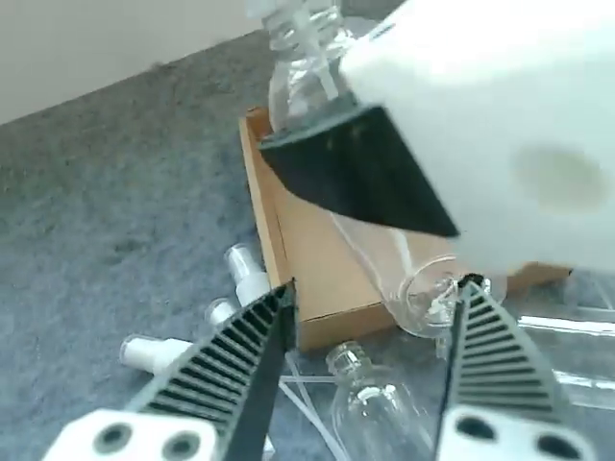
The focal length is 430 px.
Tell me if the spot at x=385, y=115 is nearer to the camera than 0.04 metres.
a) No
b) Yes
a)
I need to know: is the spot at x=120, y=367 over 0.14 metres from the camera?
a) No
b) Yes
b)
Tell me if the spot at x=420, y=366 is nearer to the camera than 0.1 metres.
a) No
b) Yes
a)
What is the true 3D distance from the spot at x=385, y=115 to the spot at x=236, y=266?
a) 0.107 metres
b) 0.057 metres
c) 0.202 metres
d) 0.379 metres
c)
